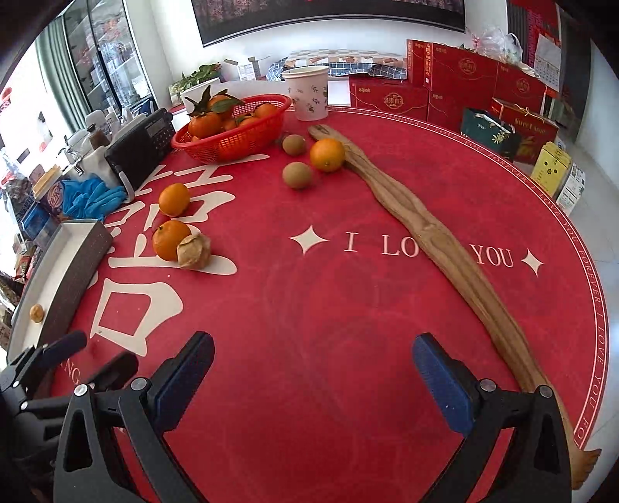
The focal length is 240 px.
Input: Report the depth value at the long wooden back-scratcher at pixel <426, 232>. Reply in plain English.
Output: The depth is 15.7 cm.
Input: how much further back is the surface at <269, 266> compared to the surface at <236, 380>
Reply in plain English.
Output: Roughly 4.5 cm farther from the camera.
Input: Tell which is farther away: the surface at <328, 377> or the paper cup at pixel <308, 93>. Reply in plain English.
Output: The paper cup at pixel <308, 93>.
